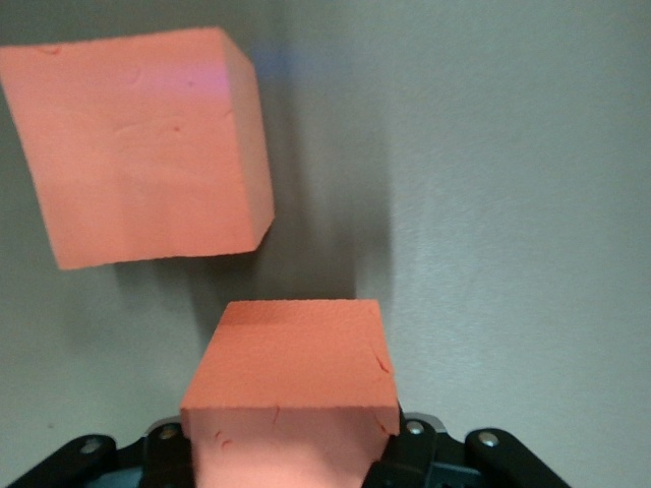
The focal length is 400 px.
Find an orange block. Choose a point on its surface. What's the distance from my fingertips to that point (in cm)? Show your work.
Where the fingertips would meet: pixel (302, 389), depth: about 16.4 cm
Orange block: pixel (140, 132), depth: about 10.7 cm
Ahead = object depth - fingertip depth = 10.7 - 16.4 = -5.7 cm
Right of the fingertips: about -4.1 cm
Down from the fingertips: about -9.1 cm
Straight-line distance = sqrt(ahead^2 + right^2 + down^2) = sqrt((-5.7)^2 + (-4.1)^2 + (-9.1)^2) = 11.5 cm
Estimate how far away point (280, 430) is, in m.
0.101
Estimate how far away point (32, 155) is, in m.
0.109
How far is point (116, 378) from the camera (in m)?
0.198
